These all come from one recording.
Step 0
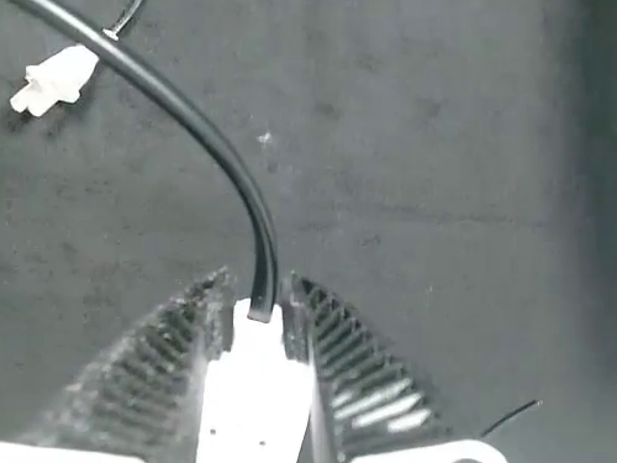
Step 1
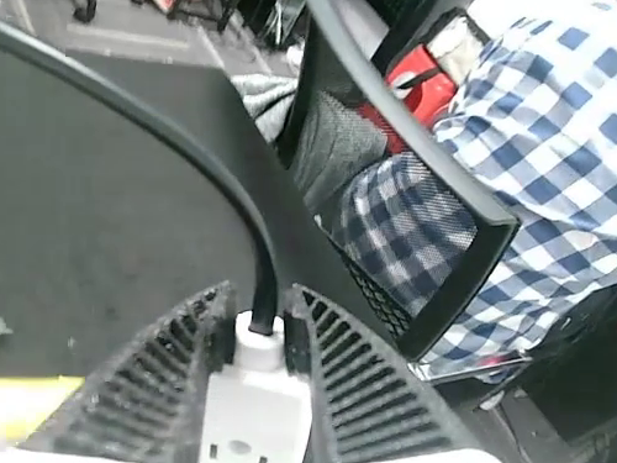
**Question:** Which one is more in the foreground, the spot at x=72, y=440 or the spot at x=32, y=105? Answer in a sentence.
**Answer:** The spot at x=72, y=440 sits closer.

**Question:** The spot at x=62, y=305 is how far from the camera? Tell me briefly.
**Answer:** Roughly 444 mm.

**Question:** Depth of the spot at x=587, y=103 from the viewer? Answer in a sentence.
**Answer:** Its depth is about 620 mm.

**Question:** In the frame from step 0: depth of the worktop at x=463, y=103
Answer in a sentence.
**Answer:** I'd say 351 mm.

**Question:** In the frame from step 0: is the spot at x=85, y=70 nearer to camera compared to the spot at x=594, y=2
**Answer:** yes

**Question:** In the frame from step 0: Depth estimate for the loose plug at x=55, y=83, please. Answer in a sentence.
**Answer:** The loose plug at x=55, y=83 sits about 247 mm away.

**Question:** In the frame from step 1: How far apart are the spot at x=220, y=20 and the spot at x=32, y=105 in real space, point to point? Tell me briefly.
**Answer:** Close to 1769 mm.

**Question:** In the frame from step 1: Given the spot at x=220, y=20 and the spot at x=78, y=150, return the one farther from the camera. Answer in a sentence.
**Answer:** The spot at x=220, y=20 is the more distant one.

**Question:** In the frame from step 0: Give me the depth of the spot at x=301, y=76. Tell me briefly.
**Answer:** 303 mm or so.

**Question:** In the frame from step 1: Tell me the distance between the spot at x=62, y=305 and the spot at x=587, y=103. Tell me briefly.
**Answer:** Around 568 mm, point to point.

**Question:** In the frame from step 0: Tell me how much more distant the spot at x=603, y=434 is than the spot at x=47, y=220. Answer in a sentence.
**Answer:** Depth difference is 153 mm.

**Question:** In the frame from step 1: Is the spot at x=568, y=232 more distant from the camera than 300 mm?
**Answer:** yes

